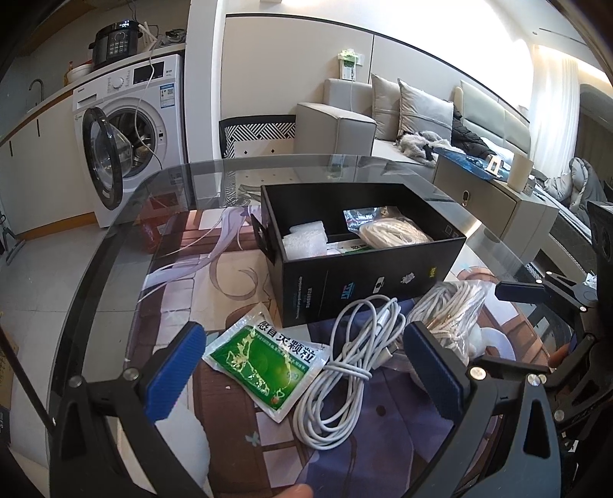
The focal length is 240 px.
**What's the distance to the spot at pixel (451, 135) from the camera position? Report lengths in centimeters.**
126.3 centimeters

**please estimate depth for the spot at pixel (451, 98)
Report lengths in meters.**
1.458 meters

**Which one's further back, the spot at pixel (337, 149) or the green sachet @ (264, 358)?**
the spot at pixel (337, 149)

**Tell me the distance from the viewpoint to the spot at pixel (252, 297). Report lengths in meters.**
0.212 meters

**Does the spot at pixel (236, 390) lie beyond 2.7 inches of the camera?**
yes

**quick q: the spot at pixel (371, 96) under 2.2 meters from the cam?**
yes

